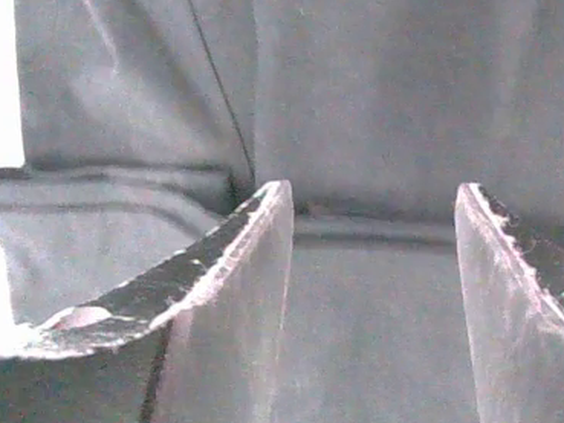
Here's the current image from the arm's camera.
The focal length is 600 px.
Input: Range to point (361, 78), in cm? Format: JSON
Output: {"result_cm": 24.6}
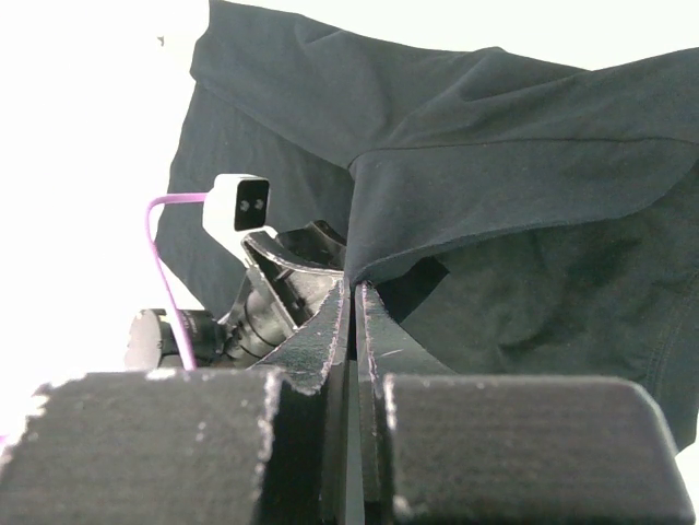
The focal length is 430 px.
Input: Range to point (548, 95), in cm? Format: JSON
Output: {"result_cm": 25.5}
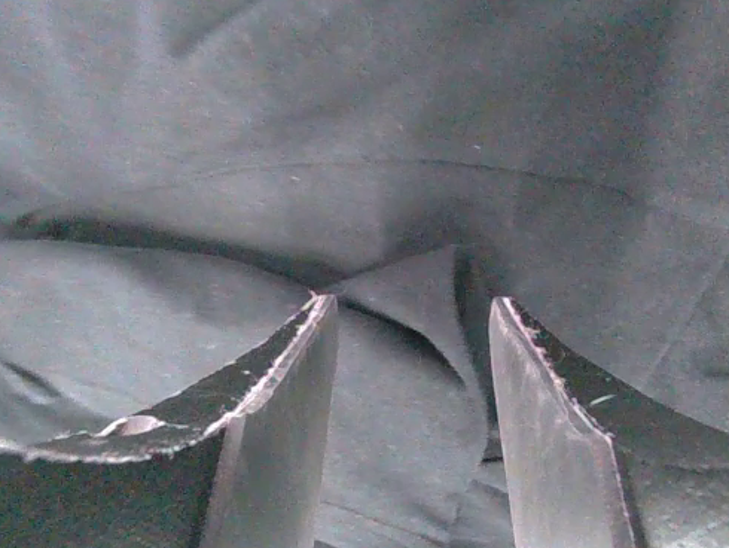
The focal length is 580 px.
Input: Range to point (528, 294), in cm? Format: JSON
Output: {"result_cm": 17.4}
